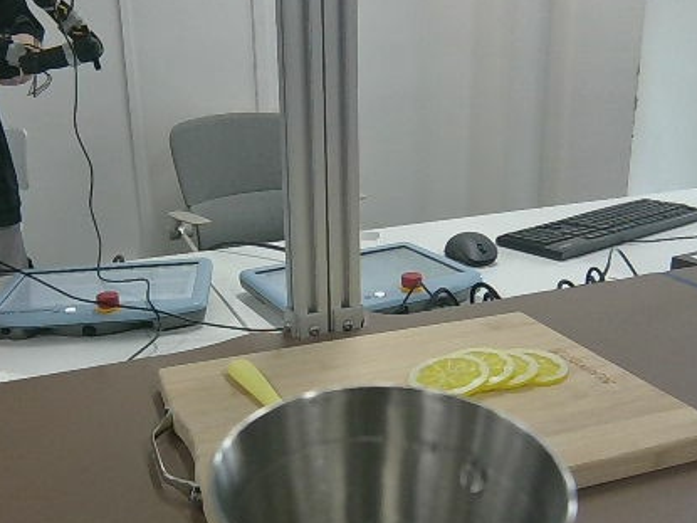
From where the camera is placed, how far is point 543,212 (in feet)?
5.25

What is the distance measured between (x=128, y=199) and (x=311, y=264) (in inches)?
77.07

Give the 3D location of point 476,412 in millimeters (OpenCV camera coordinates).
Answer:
(36, 43, 220)

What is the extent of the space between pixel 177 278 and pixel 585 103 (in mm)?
1819

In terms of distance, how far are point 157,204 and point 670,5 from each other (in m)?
1.67

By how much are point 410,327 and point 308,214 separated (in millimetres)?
143

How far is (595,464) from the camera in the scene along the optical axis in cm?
47.0

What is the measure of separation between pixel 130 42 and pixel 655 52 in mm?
1569

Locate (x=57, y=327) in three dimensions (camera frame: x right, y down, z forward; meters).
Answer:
(-0.371, 0.084, 0.979)

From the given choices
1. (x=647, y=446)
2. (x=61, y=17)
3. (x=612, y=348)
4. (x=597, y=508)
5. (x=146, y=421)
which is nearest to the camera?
(x=597, y=508)

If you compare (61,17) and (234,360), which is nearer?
(234,360)

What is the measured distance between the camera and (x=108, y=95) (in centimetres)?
239.7

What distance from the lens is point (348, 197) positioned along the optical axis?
673 mm

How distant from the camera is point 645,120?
7.917 feet

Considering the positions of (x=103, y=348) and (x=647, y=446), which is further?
(x=103, y=348)

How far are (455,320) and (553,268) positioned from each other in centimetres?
55.7

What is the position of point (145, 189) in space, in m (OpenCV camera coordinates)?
(-0.659, -0.234, 2.515)

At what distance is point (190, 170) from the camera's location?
232.7cm

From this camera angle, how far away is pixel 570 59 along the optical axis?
8.423 feet

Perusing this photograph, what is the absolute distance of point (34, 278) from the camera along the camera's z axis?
3.746ft

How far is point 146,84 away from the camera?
2.44 m

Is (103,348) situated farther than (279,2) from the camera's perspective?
Yes

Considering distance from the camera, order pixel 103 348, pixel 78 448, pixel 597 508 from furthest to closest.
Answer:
pixel 103 348, pixel 78 448, pixel 597 508
